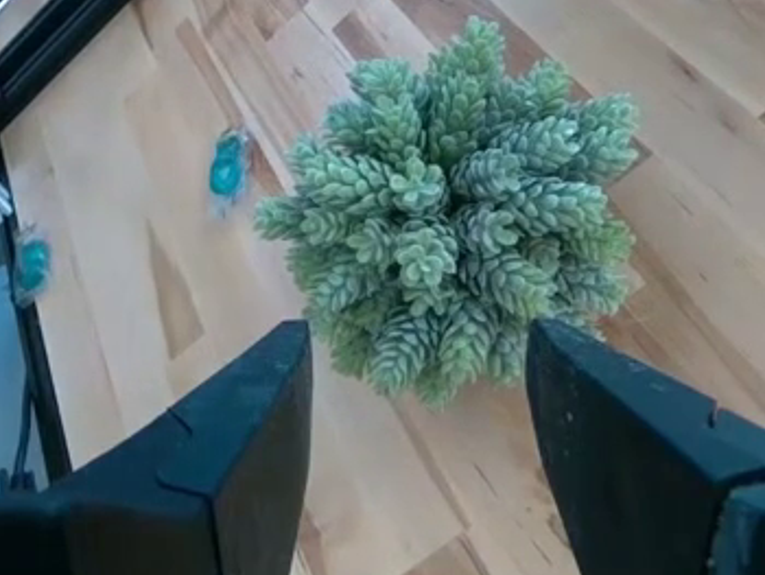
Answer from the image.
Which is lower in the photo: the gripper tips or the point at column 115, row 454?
The point at column 115, row 454 is lower in the photo.

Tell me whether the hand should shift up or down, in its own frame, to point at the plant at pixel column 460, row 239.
You'd move down.

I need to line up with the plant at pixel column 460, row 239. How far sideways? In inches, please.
Looks like 0.9 inches right.

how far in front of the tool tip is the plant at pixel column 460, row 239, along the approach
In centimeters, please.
13.9 centimeters from the fingertips.

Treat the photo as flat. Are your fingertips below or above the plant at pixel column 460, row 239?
The fingertips appear below the plant at pixel column 460, row 239 in the photo.

